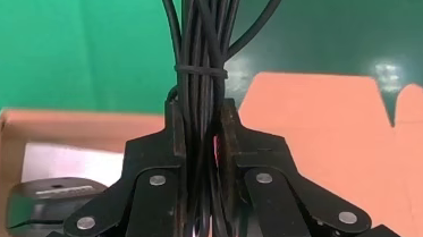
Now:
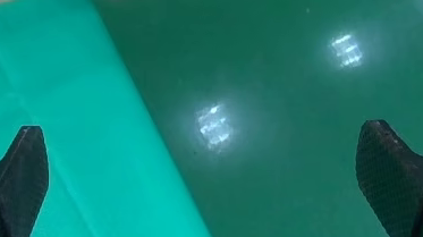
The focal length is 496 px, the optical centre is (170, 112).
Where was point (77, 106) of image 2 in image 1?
out of view
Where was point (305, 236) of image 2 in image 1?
out of view
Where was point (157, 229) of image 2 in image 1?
out of view
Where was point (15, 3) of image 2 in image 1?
out of view
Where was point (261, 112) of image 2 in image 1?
out of view
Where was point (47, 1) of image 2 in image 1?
out of view
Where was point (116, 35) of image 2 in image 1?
out of view
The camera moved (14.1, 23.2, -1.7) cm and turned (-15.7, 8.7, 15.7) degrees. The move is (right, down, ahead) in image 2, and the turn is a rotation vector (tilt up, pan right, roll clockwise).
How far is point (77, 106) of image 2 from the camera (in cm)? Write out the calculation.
Same point in image 1: out of view, so can't triangulate
Depth by eye ≈ 44.9 cm
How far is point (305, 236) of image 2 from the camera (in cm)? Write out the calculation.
Same point in image 1: out of view, so can't triangulate
Depth by eye ≈ 55.1 cm
